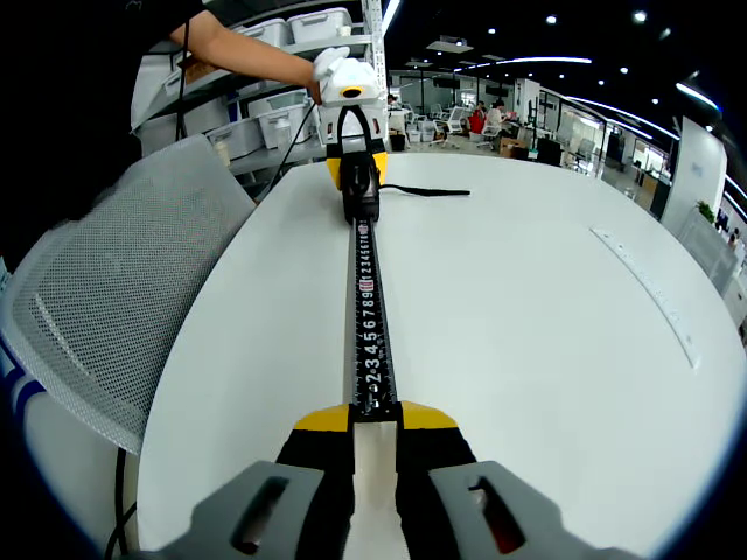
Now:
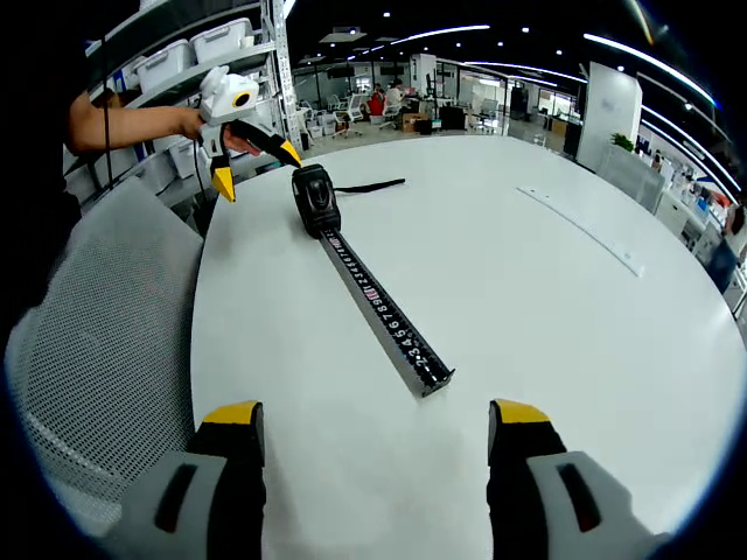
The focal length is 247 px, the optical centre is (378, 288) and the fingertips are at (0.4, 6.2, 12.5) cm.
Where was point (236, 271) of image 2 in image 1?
[267, 240]
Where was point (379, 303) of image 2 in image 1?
[368, 297]
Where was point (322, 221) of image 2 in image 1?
[359, 206]
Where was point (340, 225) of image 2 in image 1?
[377, 216]
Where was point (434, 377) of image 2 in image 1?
[377, 402]
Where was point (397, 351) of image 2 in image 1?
[356, 356]
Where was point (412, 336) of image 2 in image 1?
[381, 344]
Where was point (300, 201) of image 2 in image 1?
[342, 182]
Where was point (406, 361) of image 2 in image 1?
[355, 370]
